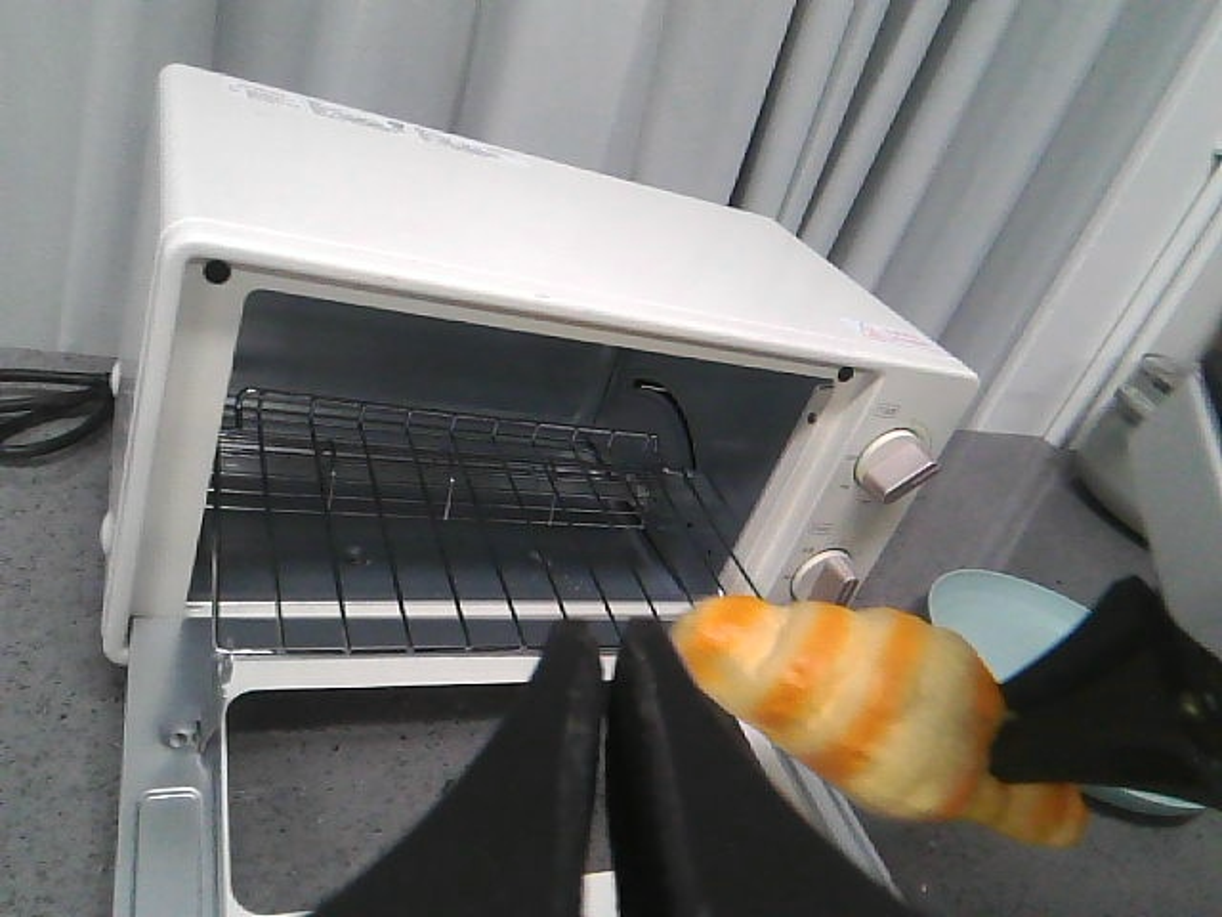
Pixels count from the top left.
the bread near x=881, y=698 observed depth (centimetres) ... 28.5
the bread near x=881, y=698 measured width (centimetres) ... 6.1
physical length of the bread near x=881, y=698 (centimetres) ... 13.9
